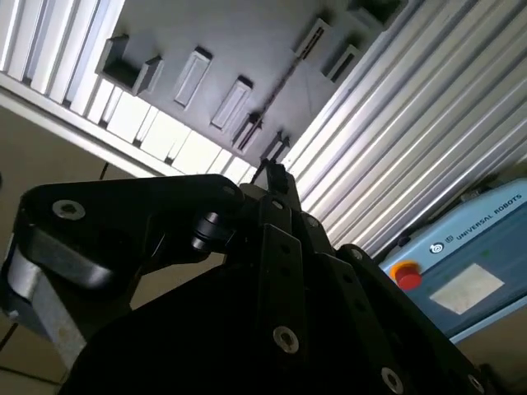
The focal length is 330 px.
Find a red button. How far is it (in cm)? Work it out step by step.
Pixel: (407, 275)
Endpoints: (402, 266), (413, 288)
Size in the image = sqrt((413 - 402)^2 + (288 - 266)^2) = 25 px
True size ≈ 3.0 cm
Distance = focal length * true size / size in the image = 330 * 3.0 / 25 = 39.6 cm
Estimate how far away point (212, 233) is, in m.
0.11
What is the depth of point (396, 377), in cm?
6.5
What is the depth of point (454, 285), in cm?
43.6
